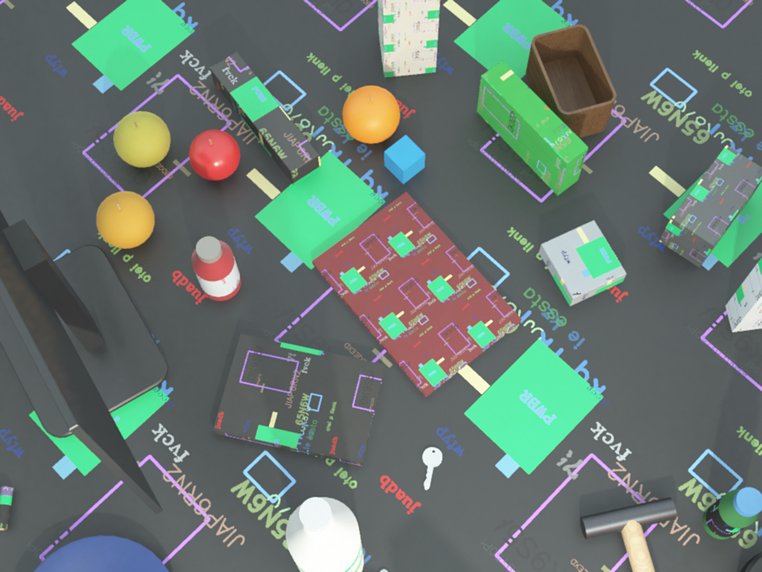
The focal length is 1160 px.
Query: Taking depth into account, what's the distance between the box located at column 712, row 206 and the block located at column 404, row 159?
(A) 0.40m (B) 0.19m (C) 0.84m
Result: A
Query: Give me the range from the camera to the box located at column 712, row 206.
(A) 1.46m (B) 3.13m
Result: A
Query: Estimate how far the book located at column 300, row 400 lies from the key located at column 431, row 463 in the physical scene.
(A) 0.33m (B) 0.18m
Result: B
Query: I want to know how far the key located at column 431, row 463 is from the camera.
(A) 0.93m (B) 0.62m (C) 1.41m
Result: C
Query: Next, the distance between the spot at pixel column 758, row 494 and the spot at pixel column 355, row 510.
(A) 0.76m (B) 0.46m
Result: B
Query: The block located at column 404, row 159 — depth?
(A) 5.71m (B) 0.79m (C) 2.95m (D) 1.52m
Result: D
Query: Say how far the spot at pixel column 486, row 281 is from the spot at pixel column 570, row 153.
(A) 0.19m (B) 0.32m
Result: A
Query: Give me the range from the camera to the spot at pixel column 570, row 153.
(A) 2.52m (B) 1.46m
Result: B
